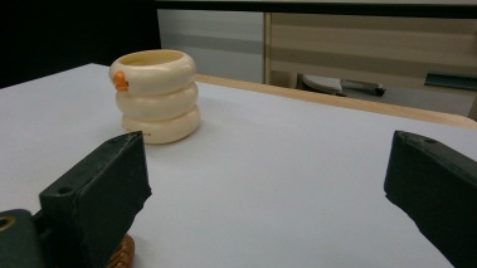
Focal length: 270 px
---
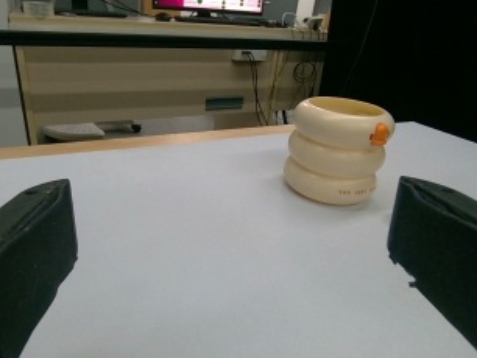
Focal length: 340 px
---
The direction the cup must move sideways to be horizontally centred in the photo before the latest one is right.
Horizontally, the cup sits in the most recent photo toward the right.
